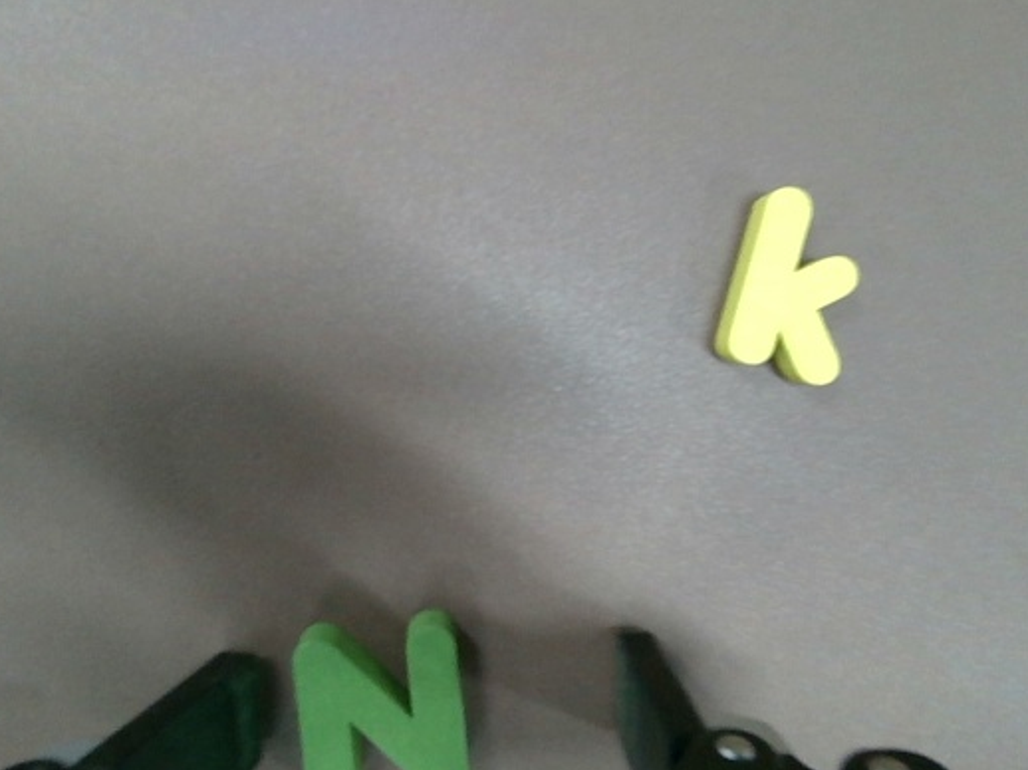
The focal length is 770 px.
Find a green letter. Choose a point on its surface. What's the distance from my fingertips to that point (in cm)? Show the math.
Where the fingertips would meet: at (435, 655), depth ≈ 16.4 cm
Green letter: at (352, 701), depth ≈ 13.5 cm
Ahead = object depth - fingertip depth = 13.5 - 16.4 = -2.9 cm
Right of the fingertips ≈ -1.3 cm
Down from the fingertips ≈ -0.2 cm
Total distance = sqrt(ahead^2 + right^2 + down^2) = sqrt((-2.9)^2 + (-1.3)^2 + (-0.2)^2) = 3.2 cm
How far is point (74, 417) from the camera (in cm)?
13.7
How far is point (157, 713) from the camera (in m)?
0.12
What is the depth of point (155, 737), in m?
0.12
